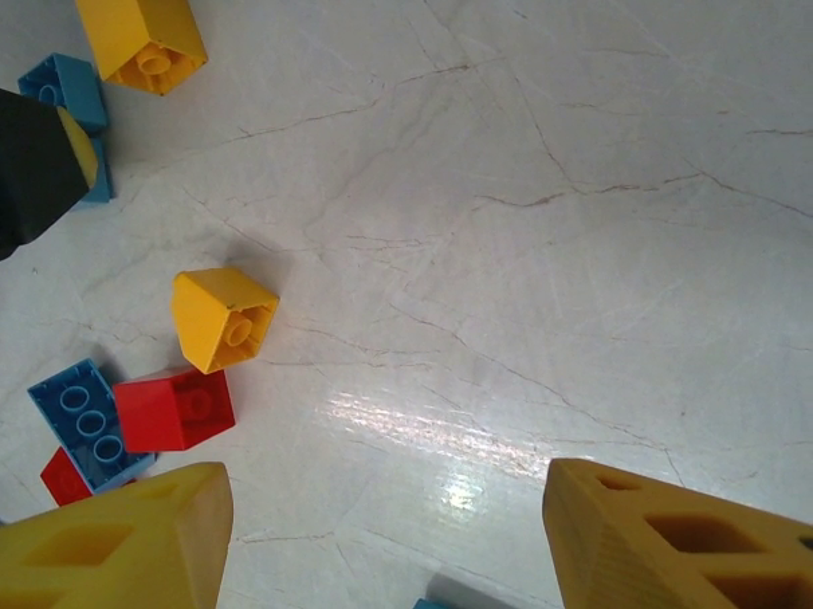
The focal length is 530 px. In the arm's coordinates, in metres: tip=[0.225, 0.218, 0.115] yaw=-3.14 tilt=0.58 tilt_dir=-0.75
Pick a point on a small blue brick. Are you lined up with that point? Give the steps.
Small blue brick: pixel (63, 81)
Spot straight below the gripper: (511, 368)
Offset right in the picture: about -0.201 m
Offset up in the picture: about 0.122 m
Picture right, in the arm's axes = (cos(yaw), sin(yaw)) = (cos(-3.14), sin(-3.14)) = (-1.000, -0.002)
Picture up, in the arm's axes = (-sin(yaw), cos(yaw)) = (0.002, -1.000)
Move = offset right * picture right + offset up * picture up = -0.201 * (-1.000, -0.002) + 0.122 * (0.002, -1.000) = (0.201, -0.122) m
Target = tip + move = (0.225, 0.218) + (0.201, -0.122) = (0.426, 0.096) m
Length of the move = sqrt(0.201^2 + (-0.122)^2) = 0.235 m
Lined up (within 0.02 m)? 0.235 >= 0.02, so no
